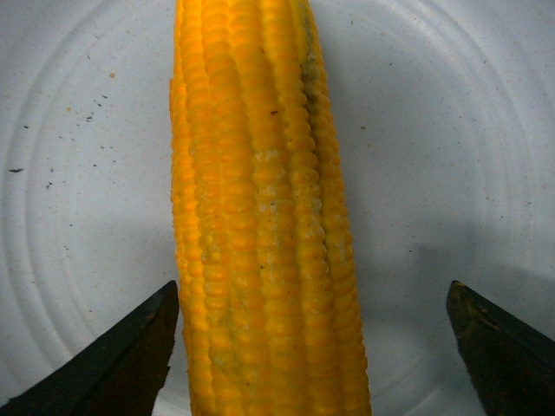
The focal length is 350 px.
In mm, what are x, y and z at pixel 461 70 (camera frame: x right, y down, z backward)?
(65, -50, -120)

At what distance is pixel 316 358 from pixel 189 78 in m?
0.071

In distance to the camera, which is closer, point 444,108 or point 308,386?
point 308,386

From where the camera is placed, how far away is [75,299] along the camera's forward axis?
0.121m

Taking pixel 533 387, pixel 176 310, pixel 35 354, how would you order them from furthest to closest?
pixel 35 354 > pixel 176 310 > pixel 533 387

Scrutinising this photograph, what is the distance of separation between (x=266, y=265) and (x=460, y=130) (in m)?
0.092

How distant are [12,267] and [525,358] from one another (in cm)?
15.1

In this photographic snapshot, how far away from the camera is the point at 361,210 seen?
0.401 ft

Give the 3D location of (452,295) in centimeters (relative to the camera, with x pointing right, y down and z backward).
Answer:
(5.1, 2.4, -9.9)

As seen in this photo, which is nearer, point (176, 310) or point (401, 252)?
point (176, 310)

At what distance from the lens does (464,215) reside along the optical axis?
0.122 metres

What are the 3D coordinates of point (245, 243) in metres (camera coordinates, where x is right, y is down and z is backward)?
(-0.007, 0.007, -0.076)

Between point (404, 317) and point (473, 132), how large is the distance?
7.0 centimetres

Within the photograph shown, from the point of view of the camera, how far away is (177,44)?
90mm

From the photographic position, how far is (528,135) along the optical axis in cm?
11.7

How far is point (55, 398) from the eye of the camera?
0.200 feet

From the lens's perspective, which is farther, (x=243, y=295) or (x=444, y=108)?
(x=444, y=108)

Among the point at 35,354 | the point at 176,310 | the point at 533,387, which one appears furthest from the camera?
the point at 35,354

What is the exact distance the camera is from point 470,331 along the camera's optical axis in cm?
9.0

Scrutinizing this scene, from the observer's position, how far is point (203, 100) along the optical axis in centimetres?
8.1

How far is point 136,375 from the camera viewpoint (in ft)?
0.253

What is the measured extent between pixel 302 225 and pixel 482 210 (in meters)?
0.081

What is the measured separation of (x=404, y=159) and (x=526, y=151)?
0.135 feet
